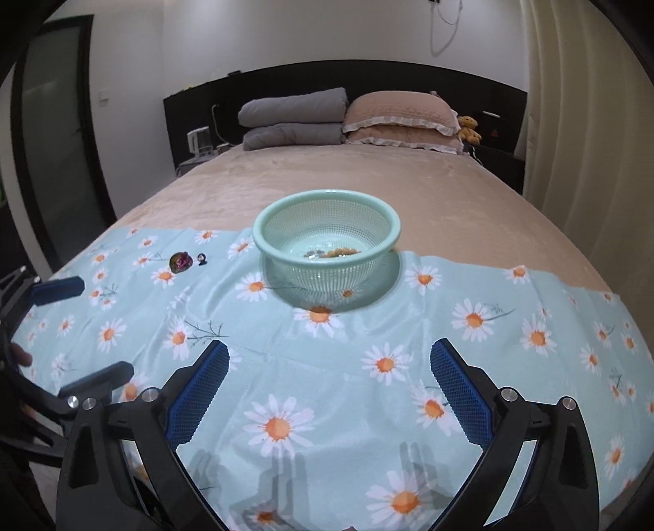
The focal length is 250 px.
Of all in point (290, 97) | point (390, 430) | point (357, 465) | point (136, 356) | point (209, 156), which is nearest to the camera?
point (357, 465)

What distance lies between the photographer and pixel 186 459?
0.16 meters

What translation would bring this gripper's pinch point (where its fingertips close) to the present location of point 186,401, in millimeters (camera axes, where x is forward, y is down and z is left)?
(-61, 8, 49)

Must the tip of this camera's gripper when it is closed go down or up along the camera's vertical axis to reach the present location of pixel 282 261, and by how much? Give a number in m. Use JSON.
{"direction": "up", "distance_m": 0.048}

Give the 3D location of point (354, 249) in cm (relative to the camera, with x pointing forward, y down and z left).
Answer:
(40.0, -3.6, -4.5)

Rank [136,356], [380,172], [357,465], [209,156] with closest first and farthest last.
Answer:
[357,465] → [136,356] → [380,172] → [209,156]

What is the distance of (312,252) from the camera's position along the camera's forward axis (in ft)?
1.35

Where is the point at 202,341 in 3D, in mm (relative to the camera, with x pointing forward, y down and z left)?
(273, 85, 151)

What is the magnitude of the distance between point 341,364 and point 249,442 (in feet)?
0.41

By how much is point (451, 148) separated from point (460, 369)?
4.660 feet

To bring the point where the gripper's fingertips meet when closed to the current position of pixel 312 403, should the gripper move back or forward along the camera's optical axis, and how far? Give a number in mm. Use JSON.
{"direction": "forward", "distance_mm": 86}

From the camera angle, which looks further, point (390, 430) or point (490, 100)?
point (490, 100)

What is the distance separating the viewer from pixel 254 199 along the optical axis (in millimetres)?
607

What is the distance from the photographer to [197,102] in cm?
155.9

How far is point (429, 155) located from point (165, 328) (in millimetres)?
1258

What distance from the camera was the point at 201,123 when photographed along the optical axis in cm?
167.0

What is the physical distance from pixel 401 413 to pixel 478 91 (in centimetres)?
199.9

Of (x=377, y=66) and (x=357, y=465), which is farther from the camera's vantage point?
(x=377, y=66)

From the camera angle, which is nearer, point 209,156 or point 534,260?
point 534,260

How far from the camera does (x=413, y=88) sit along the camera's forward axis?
4.274ft

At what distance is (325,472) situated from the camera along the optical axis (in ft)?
0.53

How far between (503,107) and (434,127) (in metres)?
0.83

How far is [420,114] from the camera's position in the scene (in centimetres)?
110.6

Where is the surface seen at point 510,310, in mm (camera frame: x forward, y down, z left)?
(276, 54, -254)

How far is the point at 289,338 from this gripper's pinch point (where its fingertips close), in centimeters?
16.4

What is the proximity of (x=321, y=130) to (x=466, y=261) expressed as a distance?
3.913 ft

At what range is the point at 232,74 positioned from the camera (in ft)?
4.60
